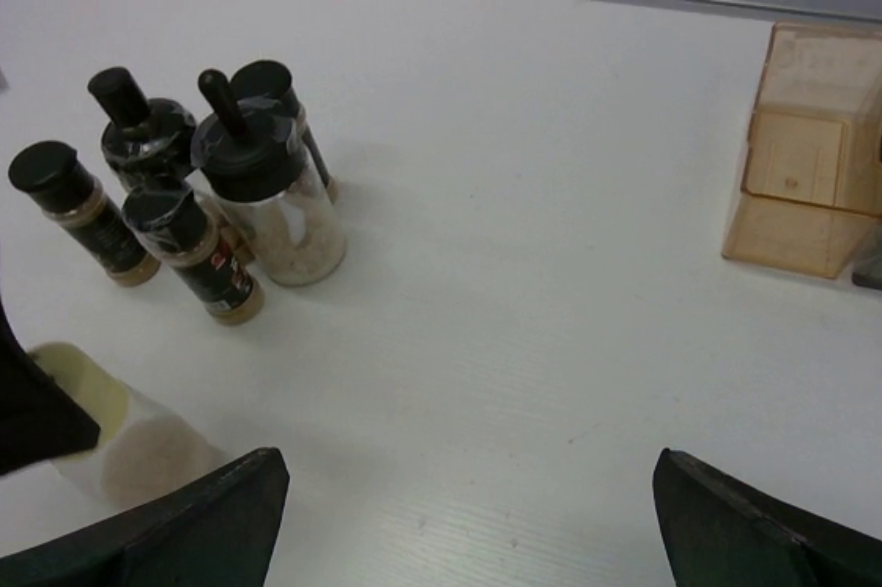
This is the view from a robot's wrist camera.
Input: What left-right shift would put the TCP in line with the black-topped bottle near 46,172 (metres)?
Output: 0.251 metres left
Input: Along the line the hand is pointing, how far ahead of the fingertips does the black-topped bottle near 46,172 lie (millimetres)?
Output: 247 millimetres
